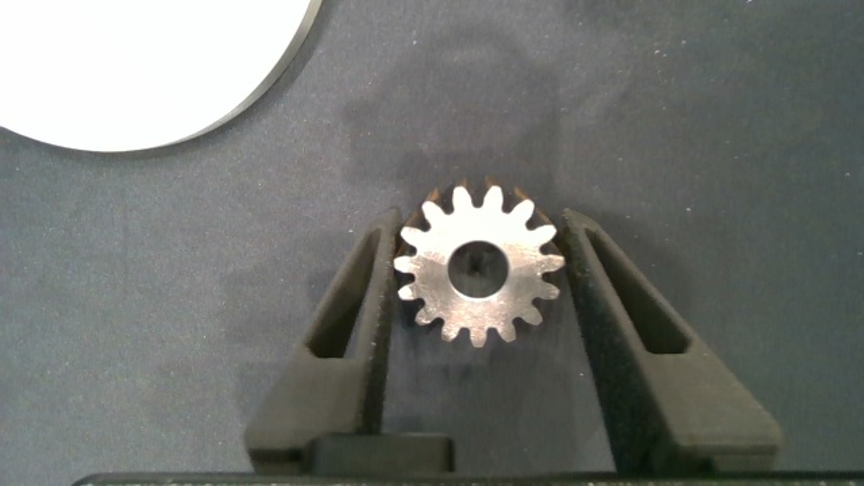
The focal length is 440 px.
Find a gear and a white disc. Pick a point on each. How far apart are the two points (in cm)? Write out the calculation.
Gear: at (478, 265), depth ≈ 12.1 cm
White disc: at (130, 73), depth ≈ 11.8 cm
Difference in the image plane ≈ 10.8 cm
Depth difference = 12.1 - 11.8 = 0.3 cm
Distance = sqrt(difference in the image plane^2 + depth difference^2) = sqrt(10.8^2 + 0.3^2) = 10.8 cm
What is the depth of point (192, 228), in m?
0.136
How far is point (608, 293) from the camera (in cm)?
8.8
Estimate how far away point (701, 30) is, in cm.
11.3
